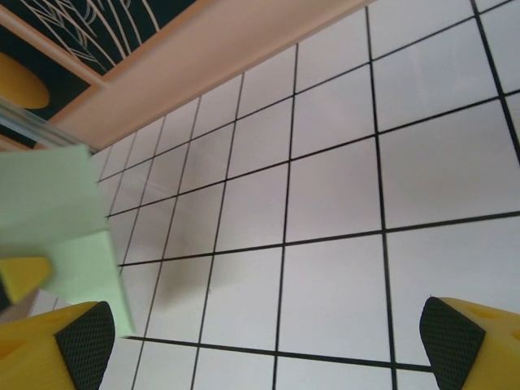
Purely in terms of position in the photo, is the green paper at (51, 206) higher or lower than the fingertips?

higher

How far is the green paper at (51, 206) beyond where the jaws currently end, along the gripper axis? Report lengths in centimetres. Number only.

16.6

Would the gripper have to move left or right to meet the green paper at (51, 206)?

left

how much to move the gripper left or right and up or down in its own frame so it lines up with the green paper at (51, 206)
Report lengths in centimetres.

17.7 left; 5.3 down

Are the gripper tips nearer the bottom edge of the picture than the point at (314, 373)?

no

